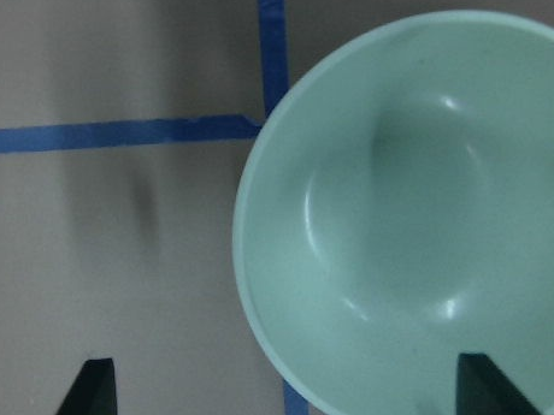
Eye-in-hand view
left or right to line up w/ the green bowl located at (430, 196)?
Right.
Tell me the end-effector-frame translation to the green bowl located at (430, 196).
Right by 62 mm / up by 40 mm / forward by 63 mm.
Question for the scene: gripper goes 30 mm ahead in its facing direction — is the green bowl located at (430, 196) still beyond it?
Yes.
